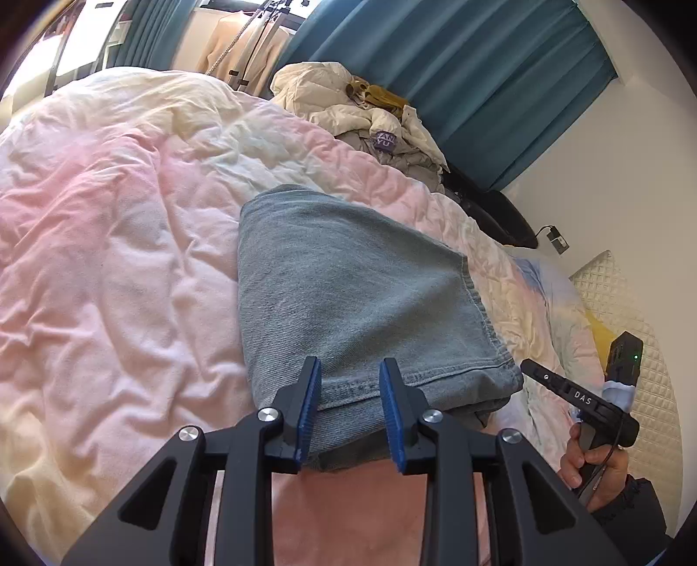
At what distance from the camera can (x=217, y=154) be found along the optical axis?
288 millimetres

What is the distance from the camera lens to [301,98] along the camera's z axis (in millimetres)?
781

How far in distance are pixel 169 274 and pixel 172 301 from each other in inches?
1.02

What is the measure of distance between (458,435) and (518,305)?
28.12 inches

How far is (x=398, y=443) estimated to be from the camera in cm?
7.4

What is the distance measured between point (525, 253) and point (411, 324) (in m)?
1.117

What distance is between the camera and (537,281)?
0.880m

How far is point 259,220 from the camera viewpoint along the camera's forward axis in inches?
8.10

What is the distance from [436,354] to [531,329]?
59.7 centimetres

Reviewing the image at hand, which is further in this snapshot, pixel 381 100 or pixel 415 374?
pixel 381 100

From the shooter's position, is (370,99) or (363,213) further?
(370,99)

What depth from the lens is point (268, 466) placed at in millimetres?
66

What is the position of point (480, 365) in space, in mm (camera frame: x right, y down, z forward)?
(129, 65, 230)

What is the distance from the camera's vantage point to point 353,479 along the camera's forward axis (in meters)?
0.174

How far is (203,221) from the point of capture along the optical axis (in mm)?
231

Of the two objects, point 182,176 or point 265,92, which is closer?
point 182,176

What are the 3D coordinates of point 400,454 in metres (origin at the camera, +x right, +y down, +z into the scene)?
(0.016, 0.048, 0.070)

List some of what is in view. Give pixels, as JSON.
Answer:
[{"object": "pastel duvet", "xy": [109, 261]}]
